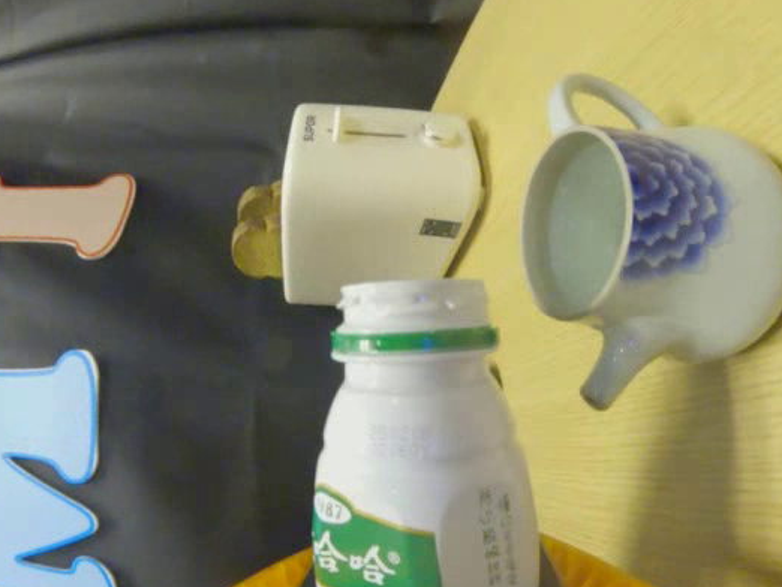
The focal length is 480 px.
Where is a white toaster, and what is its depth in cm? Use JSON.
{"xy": [375, 201], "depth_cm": 37.5}
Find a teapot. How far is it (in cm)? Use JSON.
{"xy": [670, 238], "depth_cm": 11.9}
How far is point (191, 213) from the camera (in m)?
0.56
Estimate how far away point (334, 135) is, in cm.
36.1
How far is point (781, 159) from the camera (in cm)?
12.7
